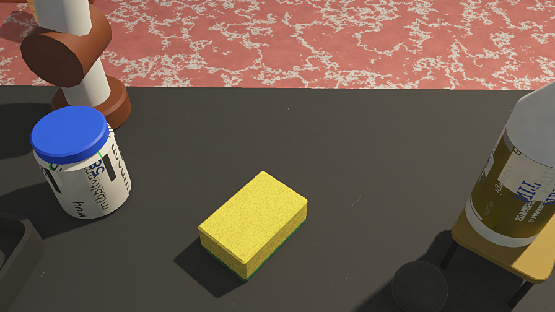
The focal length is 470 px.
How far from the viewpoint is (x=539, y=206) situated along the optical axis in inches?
14.90

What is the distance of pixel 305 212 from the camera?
0.502 meters

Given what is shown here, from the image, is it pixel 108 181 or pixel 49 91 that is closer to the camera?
pixel 108 181

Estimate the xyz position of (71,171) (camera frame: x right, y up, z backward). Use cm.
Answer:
(-20.1, -1.5, -45.6)

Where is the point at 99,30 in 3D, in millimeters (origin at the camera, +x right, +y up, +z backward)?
(-210, 148, -551)

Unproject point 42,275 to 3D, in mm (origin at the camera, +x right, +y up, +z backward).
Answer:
(-238, -121, -472)

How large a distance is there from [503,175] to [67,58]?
0.456 metres

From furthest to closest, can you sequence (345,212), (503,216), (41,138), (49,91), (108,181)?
(49,91)
(345,212)
(108,181)
(41,138)
(503,216)

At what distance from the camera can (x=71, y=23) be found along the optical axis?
50.7 cm

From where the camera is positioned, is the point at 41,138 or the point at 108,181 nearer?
the point at 41,138

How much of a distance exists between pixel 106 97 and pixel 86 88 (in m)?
0.036

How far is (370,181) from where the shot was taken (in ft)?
1.834

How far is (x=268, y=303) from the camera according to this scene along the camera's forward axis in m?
0.454

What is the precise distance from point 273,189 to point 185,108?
21.6cm

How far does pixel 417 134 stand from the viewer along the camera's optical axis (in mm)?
615

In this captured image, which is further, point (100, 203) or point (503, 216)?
point (100, 203)

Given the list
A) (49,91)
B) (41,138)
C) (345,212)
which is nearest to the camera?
(41,138)

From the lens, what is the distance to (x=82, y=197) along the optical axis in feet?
1.593

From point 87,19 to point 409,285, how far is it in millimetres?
440

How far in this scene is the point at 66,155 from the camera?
1.456 ft

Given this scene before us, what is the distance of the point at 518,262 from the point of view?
0.414m

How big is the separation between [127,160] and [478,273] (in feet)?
1.380

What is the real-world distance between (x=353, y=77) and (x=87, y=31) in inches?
52.71
